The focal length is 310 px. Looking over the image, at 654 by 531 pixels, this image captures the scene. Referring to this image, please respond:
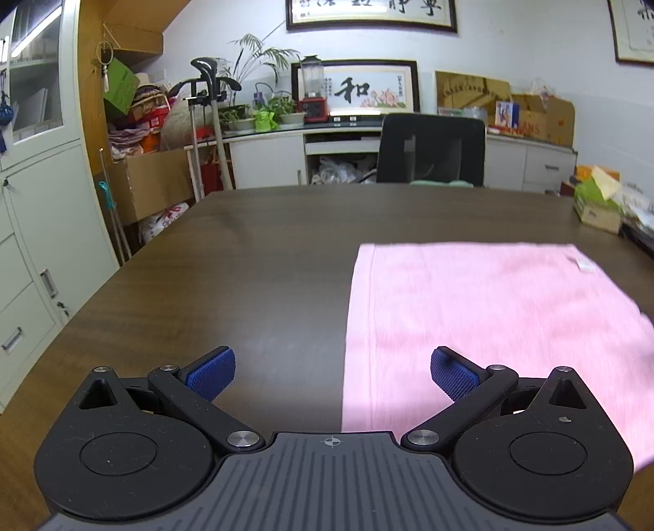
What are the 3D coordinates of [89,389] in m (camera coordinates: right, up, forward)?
(-0.078, -0.036, 0.070)

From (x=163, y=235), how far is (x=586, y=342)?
0.589 metres

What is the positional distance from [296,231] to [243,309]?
17.9 cm

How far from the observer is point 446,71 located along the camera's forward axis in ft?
5.417

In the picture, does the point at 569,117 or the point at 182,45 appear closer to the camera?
the point at 569,117

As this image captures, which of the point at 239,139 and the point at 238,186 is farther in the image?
the point at 238,186

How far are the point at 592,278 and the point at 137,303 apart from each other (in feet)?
1.792

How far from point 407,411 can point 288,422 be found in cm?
7.5

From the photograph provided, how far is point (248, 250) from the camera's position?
1.265 feet

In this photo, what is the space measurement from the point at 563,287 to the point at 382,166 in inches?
41.51

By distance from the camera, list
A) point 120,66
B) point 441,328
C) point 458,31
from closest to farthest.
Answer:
point 441,328
point 120,66
point 458,31

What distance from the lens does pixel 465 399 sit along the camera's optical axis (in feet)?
0.253

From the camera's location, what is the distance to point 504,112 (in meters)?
1.479

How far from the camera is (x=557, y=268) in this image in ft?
0.988

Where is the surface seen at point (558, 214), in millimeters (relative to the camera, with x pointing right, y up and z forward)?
(447, 126, 479)

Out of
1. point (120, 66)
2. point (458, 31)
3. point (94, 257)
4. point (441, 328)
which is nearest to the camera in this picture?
point (441, 328)

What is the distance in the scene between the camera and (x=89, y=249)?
2.935 feet

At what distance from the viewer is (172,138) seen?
1572mm

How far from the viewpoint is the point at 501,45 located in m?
1.470

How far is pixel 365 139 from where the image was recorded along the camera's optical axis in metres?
1.499

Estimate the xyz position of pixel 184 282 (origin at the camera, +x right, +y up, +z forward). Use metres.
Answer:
(-0.174, -0.005, 0.327)

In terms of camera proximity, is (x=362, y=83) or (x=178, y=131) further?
(x=362, y=83)

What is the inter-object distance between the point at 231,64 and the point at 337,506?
2131 millimetres
